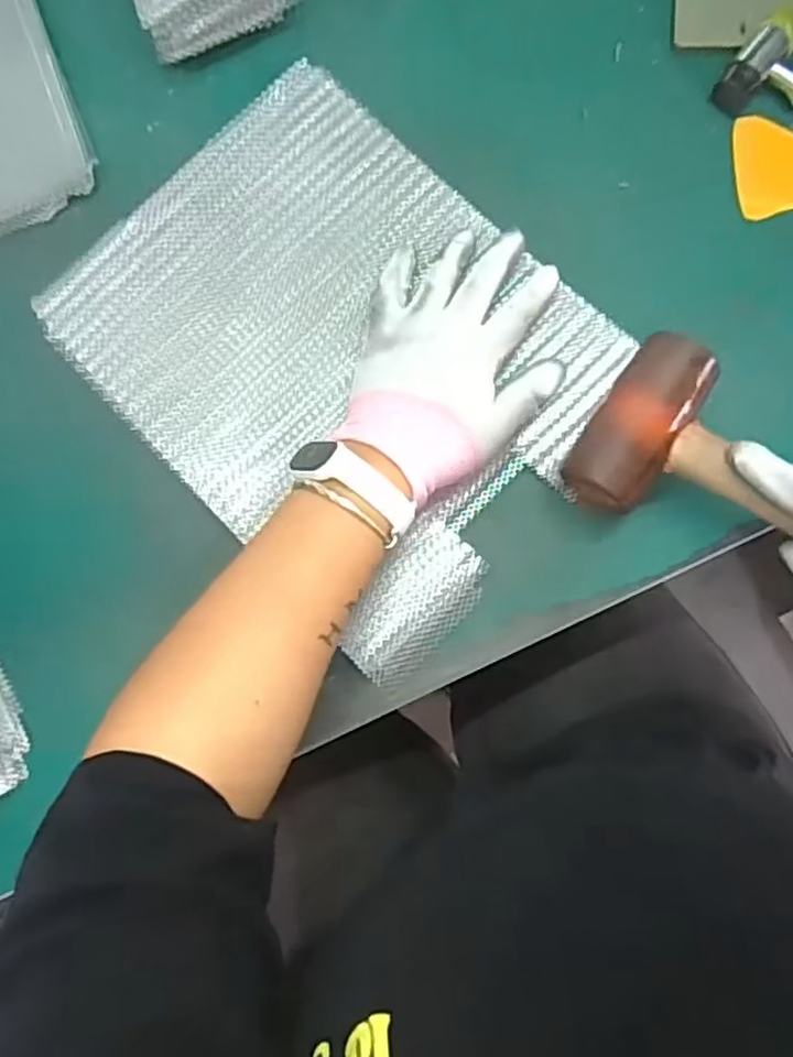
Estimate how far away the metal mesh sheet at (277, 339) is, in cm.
45.2
